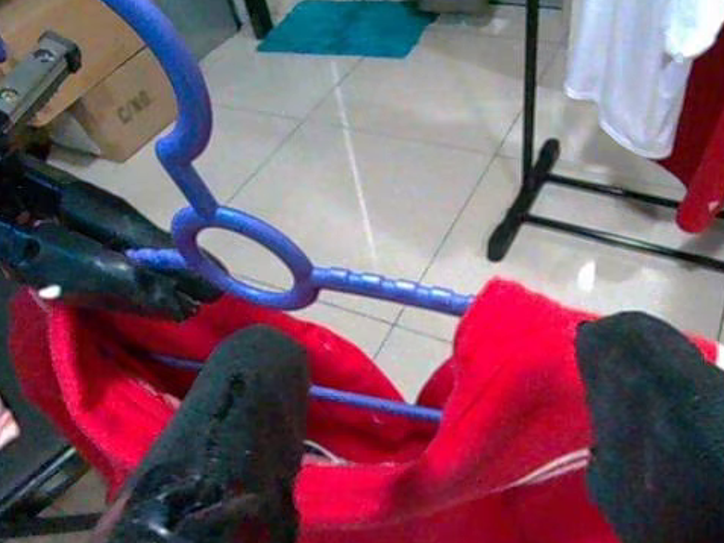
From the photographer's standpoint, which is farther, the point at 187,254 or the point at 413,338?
the point at 413,338

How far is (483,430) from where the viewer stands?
12.5 centimetres

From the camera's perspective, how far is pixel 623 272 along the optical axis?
109.2 cm

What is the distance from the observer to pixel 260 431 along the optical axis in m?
0.073

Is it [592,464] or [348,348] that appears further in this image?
[348,348]

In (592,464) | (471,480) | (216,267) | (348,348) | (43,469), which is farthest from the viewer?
(43,469)

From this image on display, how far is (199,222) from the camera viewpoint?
0.151 metres

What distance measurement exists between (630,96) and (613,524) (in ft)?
3.230

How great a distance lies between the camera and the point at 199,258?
0.170m

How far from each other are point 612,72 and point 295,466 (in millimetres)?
1029

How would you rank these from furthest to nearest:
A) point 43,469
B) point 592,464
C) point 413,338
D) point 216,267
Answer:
point 413,338 > point 43,469 > point 216,267 > point 592,464

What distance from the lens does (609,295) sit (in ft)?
3.485

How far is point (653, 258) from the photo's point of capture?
3.610 ft

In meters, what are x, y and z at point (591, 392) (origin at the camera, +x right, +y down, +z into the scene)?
(0.035, 0.018, 0.090)

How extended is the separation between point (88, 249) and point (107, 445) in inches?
2.49

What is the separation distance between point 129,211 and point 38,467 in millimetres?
559

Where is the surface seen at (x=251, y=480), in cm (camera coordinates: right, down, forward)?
(-1.2, 2.3, 6.6)

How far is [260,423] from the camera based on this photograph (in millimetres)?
74

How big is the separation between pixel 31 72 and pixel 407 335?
90.2cm

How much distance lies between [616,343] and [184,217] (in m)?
0.106

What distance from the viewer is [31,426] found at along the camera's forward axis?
69.3cm

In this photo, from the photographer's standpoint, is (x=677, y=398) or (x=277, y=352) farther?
(x=277, y=352)

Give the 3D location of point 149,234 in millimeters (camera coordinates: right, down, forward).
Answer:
(-70, -12, 210)
